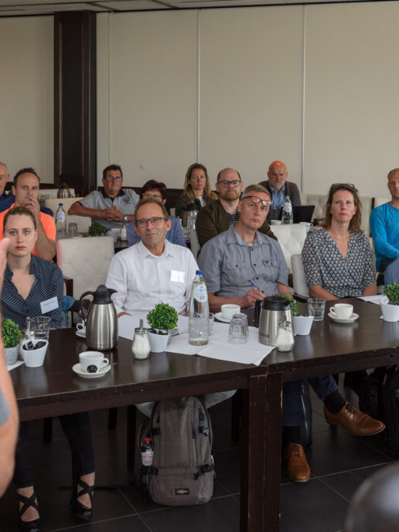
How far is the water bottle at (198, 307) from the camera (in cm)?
283.6
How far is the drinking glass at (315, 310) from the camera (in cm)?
322.3
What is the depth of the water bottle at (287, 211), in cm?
688.7
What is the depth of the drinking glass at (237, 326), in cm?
284.4
